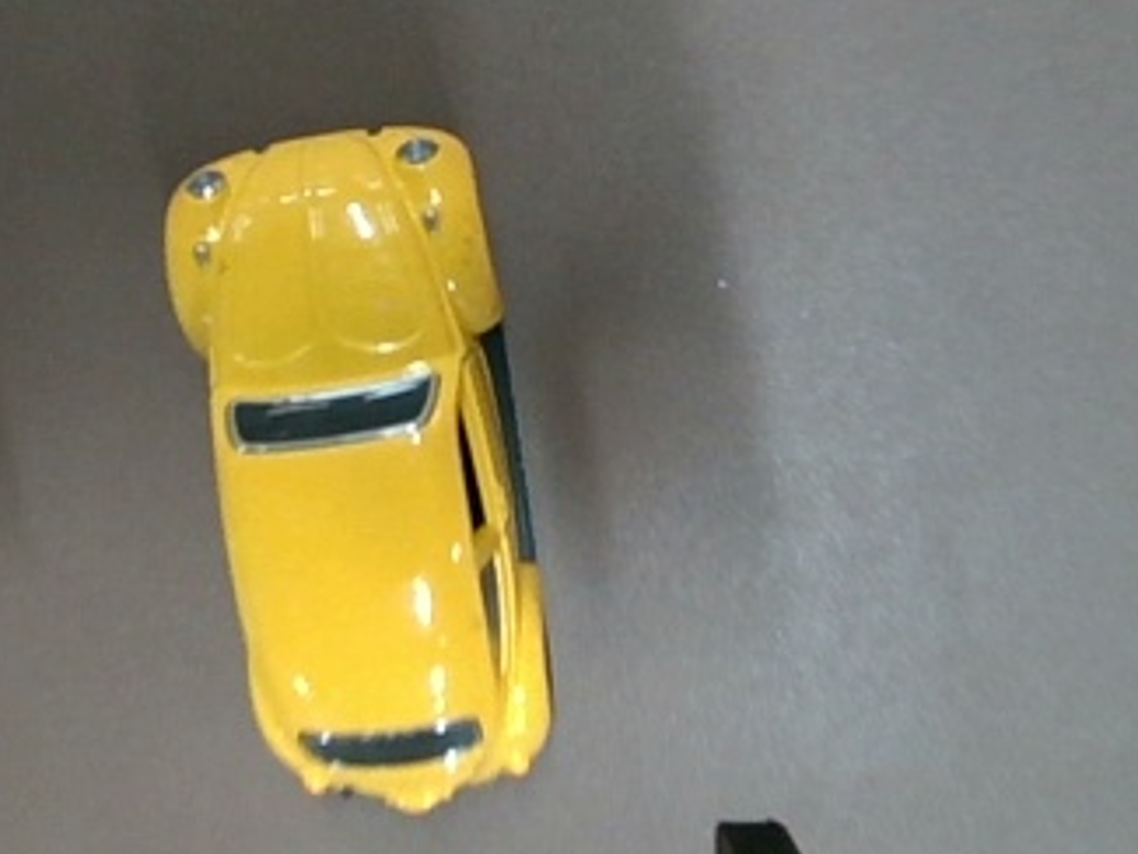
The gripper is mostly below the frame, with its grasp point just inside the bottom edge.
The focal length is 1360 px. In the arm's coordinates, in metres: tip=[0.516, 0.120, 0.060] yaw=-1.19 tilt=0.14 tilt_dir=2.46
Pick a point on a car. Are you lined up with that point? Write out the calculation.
Car: pixel (351, 512)
Going straight down, the gripper lands at: (351, 755)
Offset right in the picture ≈ 0.001 m
Offset up in the picture ≈ 0.035 m
Picture right, in the arm's axes = (cos(yaw), sin(yaw)) = (cos(-1.19), sin(-1.19)) = (0.372, -0.928)
Picture up, in the arm's axes = (-sin(yaw), cos(yaw)) = (0.928, 0.372)
Move = offset right · picture right + offset up · picture up = 0.001 · (0.372, -0.928) + 0.035 · (0.928, 0.372) = (0.033, 0.012) m
Target = tip + move = (0.516, 0.120) + (0.033, 0.012) = (0.549, 0.132) m
Distance to move = √(0.033² + 0.012²) = 0.035 m
Lined up (within 0.02 m)? 0.035 ≥ 0.02, so no
